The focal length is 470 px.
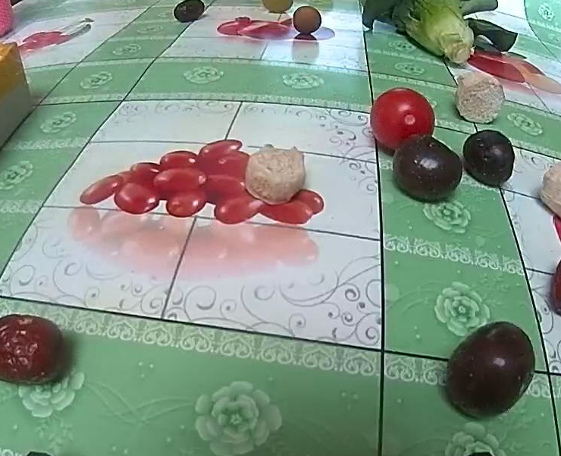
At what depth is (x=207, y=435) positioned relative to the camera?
0.110 metres

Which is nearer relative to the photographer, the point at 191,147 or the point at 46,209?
the point at 46,209

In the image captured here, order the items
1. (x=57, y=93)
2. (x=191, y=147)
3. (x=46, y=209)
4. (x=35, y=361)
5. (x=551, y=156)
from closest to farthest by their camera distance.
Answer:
(x=35, y=361)
(x=46, y=209)
(x=191, y=147)
(x=551, y=156)
(x=57, y=93)

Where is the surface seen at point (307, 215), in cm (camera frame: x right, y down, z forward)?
(1.0, -0.5, 17.4)

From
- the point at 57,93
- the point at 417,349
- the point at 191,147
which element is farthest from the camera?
the point at 57,93

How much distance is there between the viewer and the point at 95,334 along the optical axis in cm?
13.2

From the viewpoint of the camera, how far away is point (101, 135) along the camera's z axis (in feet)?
0.712

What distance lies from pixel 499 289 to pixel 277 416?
92 millimetres

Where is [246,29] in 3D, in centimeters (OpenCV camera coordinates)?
(-2.4, -15.4, 33.7)

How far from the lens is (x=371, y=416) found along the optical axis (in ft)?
0.380

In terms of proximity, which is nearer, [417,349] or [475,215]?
[417,349]

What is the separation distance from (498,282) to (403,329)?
0.046m

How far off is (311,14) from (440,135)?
0.154 metres

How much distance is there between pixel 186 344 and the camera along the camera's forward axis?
13.1 centimetres

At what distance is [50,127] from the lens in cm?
22.8

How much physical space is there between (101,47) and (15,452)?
0.985 feet

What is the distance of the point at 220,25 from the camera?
0.347 metres

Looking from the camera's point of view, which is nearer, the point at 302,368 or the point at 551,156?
the point at 302,368

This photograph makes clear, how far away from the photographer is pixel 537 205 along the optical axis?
7.56 inches

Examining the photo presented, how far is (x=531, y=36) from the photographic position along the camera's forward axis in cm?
41.7

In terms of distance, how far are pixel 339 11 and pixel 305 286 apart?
0.328m

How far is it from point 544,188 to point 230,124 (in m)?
0.148

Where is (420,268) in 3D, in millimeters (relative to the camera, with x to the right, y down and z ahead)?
(49, 13, 157)
